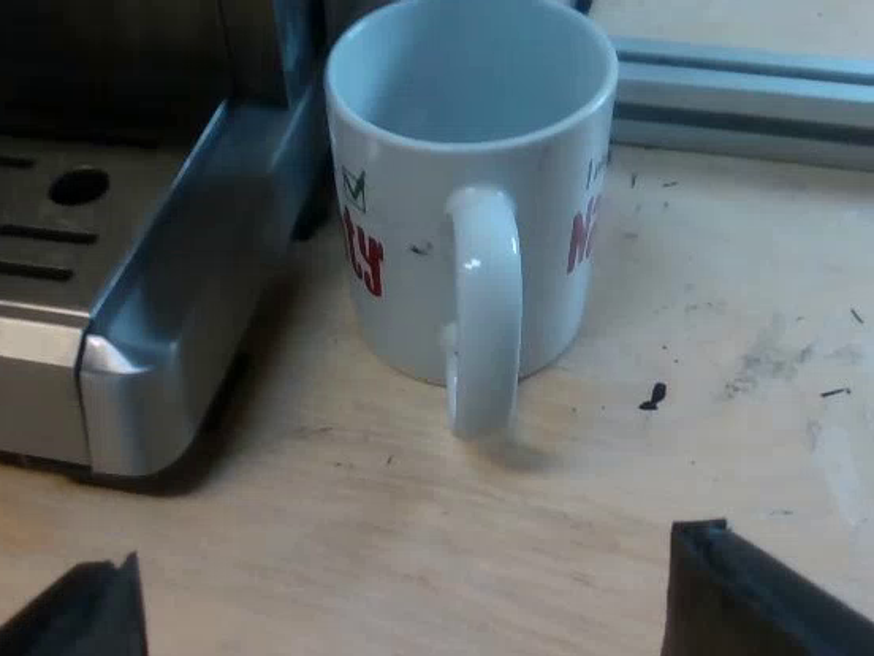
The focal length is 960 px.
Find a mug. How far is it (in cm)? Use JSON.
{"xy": [471, 190], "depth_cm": 25.1}
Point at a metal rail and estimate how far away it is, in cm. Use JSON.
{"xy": [740, 95], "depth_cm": 36.4}
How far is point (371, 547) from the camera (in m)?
0.278
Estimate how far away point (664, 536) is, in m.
0.273
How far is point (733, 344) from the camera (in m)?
0.318
